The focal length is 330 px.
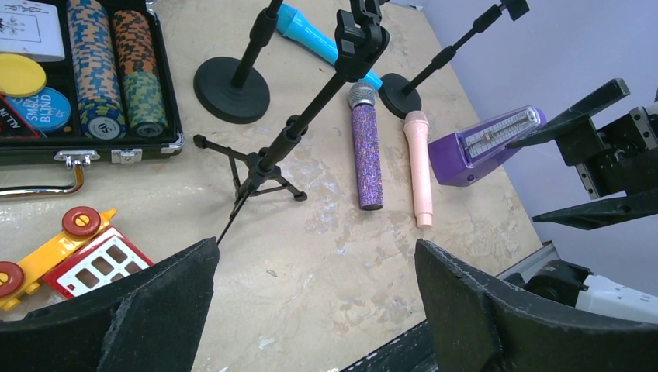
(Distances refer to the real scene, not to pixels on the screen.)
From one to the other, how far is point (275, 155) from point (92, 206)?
201 mm

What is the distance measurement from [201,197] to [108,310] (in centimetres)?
35.5

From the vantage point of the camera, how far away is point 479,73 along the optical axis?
87.5cm

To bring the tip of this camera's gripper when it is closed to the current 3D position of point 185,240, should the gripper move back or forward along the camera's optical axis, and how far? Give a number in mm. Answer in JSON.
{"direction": "forward", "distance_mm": 230}

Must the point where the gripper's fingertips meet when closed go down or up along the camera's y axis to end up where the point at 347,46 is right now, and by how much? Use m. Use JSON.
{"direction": "up", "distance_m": 0.110}

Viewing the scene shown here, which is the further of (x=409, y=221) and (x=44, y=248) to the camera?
(x=409, y=221)

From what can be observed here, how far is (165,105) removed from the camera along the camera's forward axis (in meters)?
0.40

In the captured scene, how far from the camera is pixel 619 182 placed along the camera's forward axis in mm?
358

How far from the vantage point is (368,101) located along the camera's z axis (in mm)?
583

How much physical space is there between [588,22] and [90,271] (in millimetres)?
938

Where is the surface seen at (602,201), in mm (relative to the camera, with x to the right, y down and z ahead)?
(280, 13, 344)

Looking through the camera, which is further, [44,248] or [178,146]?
[178,146]

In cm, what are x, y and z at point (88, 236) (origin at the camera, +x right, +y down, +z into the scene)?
(-21.7, 4.2, 29.2)

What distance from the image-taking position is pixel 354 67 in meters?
0.22

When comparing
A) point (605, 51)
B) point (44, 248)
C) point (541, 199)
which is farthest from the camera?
point (541, 199)

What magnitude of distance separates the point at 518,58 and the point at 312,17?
507 mm

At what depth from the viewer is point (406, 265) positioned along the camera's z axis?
540 millimetres

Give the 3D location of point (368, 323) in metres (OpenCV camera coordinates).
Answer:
(0.047, 0.187, 0.461)

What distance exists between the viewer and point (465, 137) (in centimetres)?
64.4

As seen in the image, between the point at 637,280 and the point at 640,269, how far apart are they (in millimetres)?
26

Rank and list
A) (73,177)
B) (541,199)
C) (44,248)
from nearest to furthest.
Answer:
(44,248), (73,177), (541,199)

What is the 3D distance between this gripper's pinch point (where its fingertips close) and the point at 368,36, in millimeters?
134

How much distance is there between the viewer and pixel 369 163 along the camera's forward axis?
538 mm

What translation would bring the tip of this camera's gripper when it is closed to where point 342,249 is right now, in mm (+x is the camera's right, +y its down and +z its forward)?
(20, 64, 339)

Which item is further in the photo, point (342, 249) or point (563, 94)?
point (563, 94)

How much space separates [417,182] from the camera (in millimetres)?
600

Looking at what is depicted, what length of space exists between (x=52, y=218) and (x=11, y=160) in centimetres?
6.4
